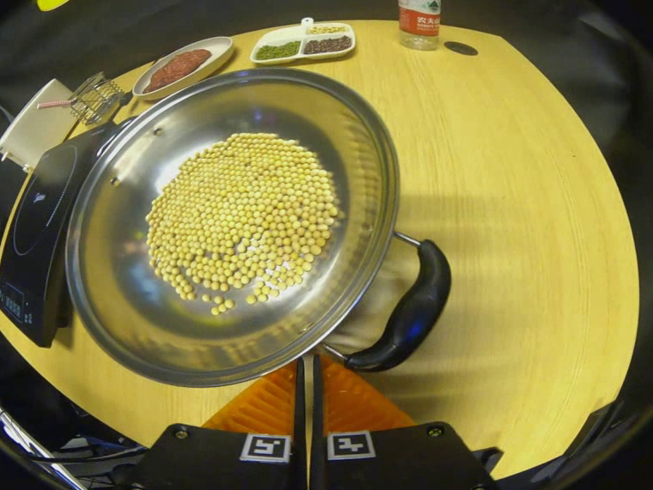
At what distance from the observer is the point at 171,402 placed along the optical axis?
180mm

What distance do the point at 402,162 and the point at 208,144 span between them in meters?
0.189

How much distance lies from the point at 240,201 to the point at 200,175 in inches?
2.36

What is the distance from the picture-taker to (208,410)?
0.176 m

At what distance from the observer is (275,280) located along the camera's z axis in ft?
0.638

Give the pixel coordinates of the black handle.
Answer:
(414, 307)

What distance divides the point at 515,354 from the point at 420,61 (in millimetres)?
409

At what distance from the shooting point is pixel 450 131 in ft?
0.790

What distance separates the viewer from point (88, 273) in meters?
0.178

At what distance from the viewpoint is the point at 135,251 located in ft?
0.708

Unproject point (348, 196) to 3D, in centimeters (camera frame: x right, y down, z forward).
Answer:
(1.6, -3.9, 19.4)

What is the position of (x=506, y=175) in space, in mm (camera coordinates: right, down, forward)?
(175, -75, 216)

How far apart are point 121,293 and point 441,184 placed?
11.83 inches

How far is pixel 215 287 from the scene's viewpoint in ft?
0.656

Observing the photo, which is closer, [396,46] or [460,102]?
[460,102]

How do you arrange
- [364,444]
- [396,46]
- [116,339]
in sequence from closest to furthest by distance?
[364,444]
[116,339]
[396,46]

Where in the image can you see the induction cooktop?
(41, 213)

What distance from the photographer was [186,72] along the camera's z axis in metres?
0.338

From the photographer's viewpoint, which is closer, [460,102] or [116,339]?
[116,339]
